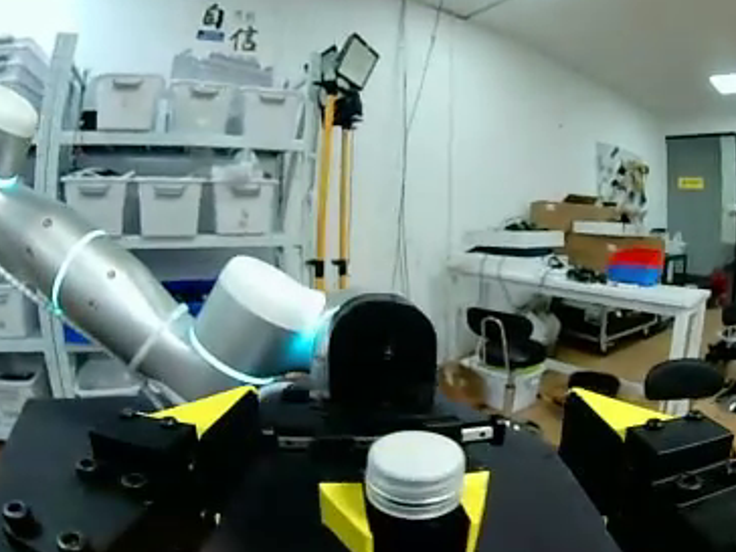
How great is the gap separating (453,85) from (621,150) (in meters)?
2.462

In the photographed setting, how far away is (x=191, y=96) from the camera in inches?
62.13

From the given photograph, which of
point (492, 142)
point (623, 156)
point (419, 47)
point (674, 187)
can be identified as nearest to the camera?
point (419, 47)

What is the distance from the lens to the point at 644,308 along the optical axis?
59.99 inches

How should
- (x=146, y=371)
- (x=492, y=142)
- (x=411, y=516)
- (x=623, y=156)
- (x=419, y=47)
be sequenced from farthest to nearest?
(x=623, y=156)
(x=492, y=142)
(x=419, y=47)
(x=146, y=371)
(x=411, y=516)

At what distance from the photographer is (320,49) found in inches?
90.49

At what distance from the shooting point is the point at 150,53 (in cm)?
185.4

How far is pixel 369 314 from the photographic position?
0.800 ft

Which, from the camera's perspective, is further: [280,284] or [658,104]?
[658,104]

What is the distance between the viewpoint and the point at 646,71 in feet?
10.468

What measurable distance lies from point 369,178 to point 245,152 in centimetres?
108.1

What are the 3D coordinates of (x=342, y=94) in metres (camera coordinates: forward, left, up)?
(1.775, 0.126, 0.803)

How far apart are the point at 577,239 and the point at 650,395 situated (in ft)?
6.572

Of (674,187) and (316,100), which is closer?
(316,100)

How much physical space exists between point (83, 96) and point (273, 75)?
3.578ft

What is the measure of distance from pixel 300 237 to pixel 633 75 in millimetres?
3769

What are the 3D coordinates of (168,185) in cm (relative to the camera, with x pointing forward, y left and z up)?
(150.7, 78.2, 33.8)

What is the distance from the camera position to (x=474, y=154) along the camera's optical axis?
2.924 metres

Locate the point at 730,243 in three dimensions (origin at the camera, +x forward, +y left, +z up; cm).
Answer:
(391.8, -453.0, 33.2)

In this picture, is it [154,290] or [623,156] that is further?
[623,156]

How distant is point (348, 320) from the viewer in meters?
0.243

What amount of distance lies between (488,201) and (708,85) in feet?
9.925

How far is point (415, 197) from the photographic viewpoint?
8.942ft
